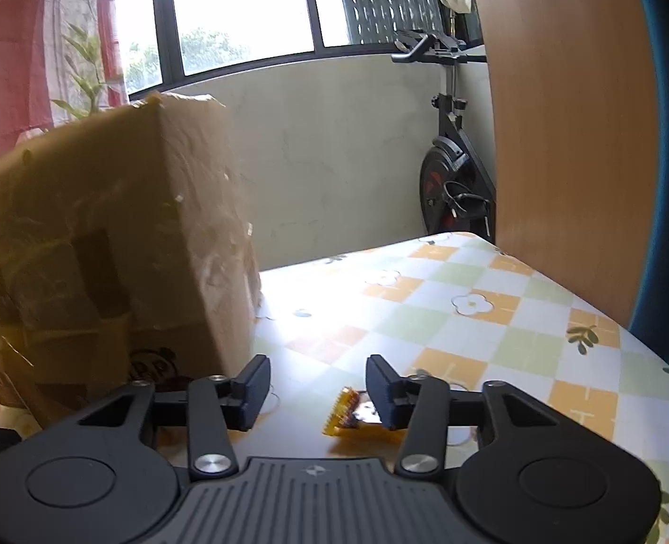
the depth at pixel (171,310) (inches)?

7.5 inches or so.

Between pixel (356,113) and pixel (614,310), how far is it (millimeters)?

Close to 1447 millimeters.

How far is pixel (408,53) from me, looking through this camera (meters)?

It's 0.890 meters away.

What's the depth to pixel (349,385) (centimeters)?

Approximately 24.7 centimeters.

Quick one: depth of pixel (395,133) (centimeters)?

That's 154.1 centimeters.

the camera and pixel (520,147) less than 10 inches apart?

no

